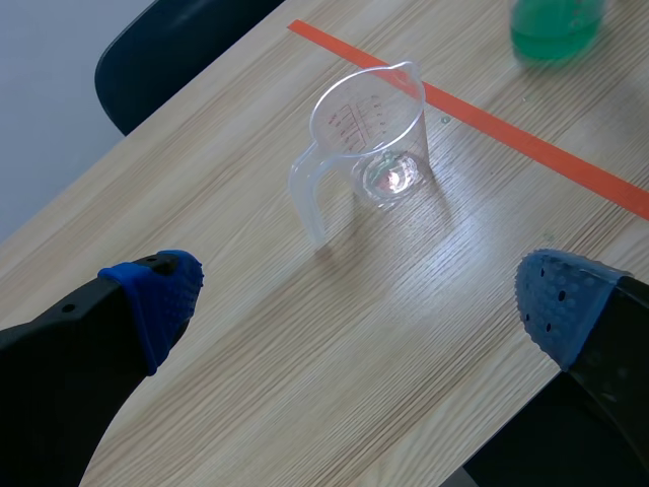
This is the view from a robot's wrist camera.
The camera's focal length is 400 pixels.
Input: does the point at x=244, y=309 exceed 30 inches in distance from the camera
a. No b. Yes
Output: a.
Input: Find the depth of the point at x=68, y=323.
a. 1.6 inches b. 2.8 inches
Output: b.
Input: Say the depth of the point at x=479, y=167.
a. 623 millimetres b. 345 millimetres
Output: b.
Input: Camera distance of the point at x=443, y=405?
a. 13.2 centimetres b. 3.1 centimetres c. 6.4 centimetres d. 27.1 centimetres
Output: d.
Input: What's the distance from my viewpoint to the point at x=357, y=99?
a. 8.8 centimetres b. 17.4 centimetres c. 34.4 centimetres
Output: c.
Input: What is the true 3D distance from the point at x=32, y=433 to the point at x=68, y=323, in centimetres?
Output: 1.8 centimetres
